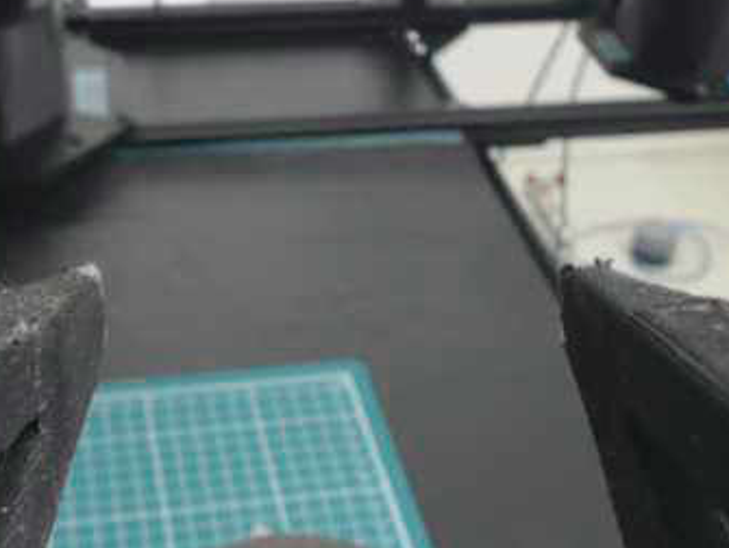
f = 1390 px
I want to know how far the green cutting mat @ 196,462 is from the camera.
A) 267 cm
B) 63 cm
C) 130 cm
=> B)
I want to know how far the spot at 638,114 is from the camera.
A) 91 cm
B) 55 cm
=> A)
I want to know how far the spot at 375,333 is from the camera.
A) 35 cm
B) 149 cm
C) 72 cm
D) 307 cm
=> C)
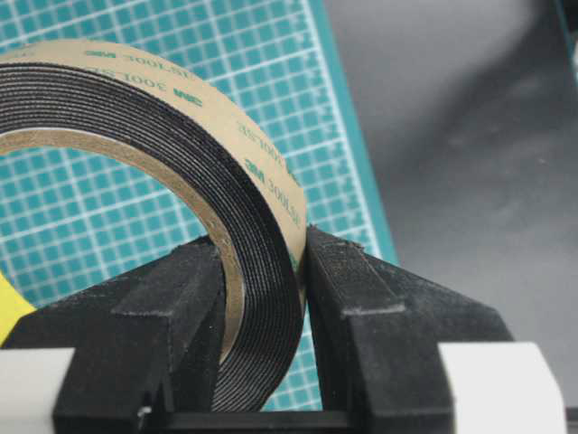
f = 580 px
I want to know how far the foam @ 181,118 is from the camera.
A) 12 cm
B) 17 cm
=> A)
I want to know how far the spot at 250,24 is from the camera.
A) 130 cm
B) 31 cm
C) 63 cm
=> B)
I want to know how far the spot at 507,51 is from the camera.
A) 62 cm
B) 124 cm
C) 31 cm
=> C)
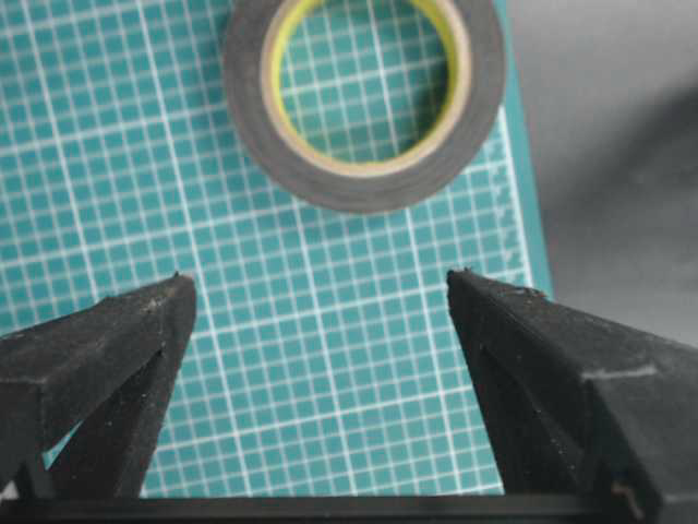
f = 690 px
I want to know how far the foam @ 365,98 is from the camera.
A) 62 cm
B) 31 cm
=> B)
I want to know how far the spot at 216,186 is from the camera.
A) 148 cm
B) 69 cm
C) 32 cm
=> C)
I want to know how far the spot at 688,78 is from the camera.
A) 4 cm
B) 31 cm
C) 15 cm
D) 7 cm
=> B)
